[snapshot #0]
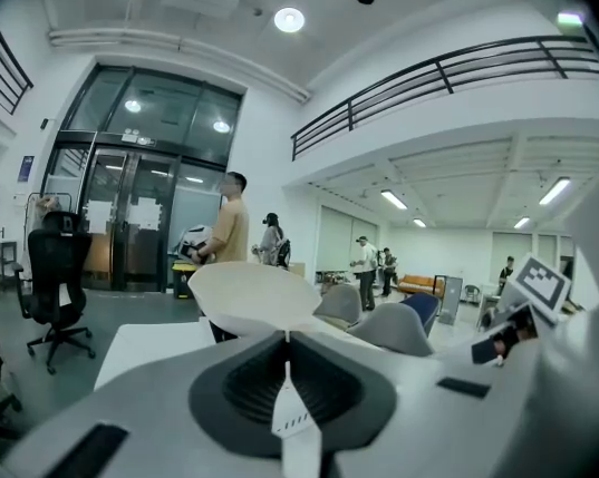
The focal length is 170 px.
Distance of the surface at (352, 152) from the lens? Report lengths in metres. I'd say 2.12 meters.
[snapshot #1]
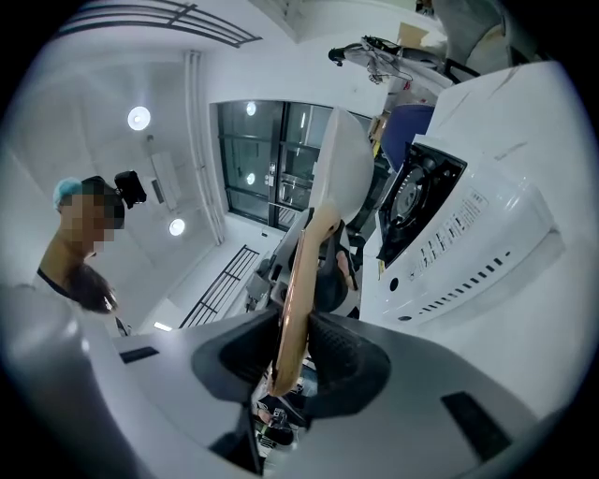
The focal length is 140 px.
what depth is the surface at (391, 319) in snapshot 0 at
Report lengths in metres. Its depth is about 0.84 meters.
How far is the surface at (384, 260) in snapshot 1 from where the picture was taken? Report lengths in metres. I'd say 0.24 meters.
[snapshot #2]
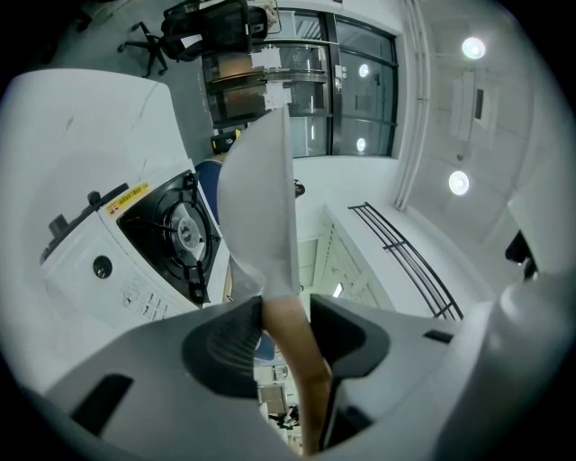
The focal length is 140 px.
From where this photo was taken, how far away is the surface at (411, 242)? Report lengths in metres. It's 2.36 meters away.
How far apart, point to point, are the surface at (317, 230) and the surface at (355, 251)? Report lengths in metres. Approximately 1.67 meters.
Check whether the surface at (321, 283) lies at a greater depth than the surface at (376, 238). yes
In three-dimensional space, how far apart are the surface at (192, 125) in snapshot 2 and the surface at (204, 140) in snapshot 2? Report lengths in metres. Close to 0.40 meters.
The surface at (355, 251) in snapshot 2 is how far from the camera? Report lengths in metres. Estimated at 2.27 meters.
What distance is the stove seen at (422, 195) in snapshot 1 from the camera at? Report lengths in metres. Roughly 0.17 meters.
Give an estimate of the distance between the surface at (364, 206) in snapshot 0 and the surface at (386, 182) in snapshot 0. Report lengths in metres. I get 1.93 meters.
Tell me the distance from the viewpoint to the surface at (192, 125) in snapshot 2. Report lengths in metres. Approximately 1.51 meters.
